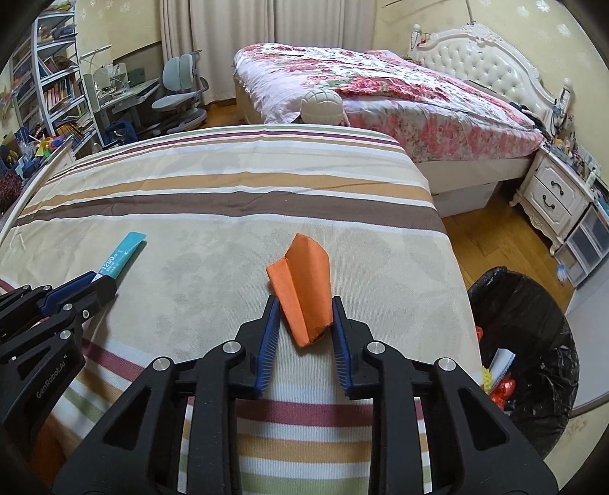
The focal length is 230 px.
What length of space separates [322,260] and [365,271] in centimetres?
3.9

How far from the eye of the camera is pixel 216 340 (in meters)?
0.11

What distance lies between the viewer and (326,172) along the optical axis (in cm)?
21.5

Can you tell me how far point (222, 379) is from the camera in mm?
57

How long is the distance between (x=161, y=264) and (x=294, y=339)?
0.11 m

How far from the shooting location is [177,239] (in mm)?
159

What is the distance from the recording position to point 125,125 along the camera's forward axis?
4.175ft

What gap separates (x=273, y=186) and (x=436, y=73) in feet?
6.44

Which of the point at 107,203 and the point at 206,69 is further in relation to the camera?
the point at 206,69

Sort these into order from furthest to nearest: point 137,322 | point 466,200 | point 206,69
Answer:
point 206,69 → point 466,200 → point 137,322

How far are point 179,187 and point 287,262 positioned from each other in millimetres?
151

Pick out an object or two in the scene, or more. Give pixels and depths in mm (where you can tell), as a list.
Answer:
- black-lined trash bin (533,304)
- folded orange paper (302,285): 115 mm

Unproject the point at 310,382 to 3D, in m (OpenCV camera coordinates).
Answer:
(0.002, 0.067, 0.102)

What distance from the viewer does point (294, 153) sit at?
0.24 metres

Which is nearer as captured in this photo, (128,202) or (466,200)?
(128,202)

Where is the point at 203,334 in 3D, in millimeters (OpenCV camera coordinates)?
(-57, 49, 115)

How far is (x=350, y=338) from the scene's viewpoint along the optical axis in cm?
8.0

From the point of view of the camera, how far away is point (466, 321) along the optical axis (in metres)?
0.12
